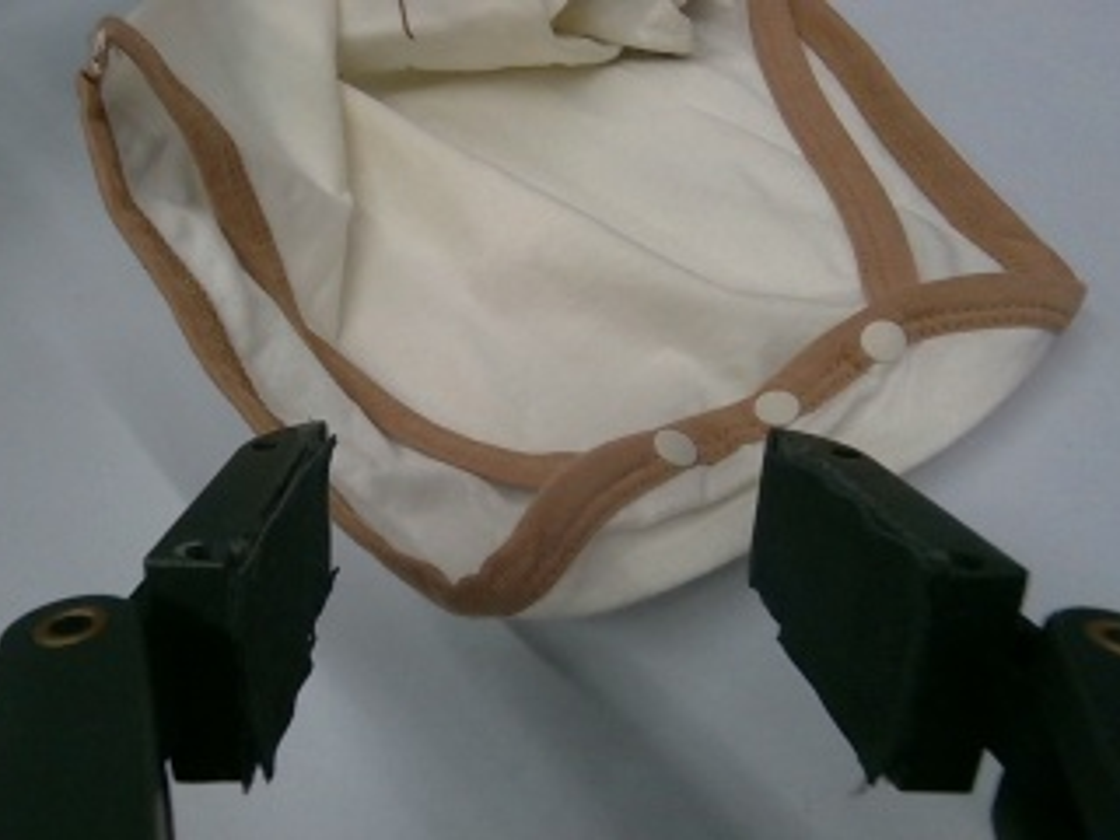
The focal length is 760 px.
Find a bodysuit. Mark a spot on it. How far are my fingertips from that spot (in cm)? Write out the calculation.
Where the fingertips would meet: pixel (528, 464), depth ~ 11.2 cm
Bodysuit: pixel (568, 225), depth ~ 17.9 cm
Ahead = object depth - fingertip depth = 17.9 - 11.2 = 6.7 cm
Right of the fingertips ~ 1.5 cm
Down from the fingertips ~ -5.2 cm
Total distance = sqrt(ahead**2 + right**2 + down**2) = sqrt(6.7**2 + 1.5**2 + (-5.2)**2) = 8.6 cm
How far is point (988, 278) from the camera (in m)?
0.169
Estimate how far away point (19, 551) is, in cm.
16.9
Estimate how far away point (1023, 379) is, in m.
0.160
